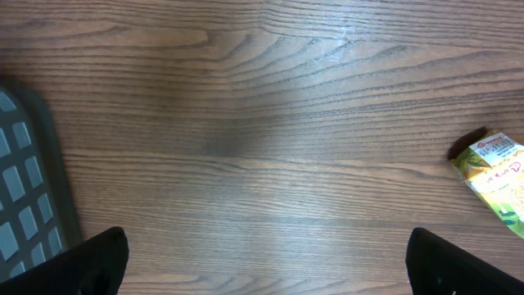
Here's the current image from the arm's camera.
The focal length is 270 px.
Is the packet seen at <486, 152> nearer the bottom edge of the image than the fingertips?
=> no
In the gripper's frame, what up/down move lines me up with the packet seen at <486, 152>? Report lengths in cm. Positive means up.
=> -4.0
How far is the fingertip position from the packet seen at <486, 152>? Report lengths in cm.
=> 26.2
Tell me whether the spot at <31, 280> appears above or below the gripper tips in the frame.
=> below
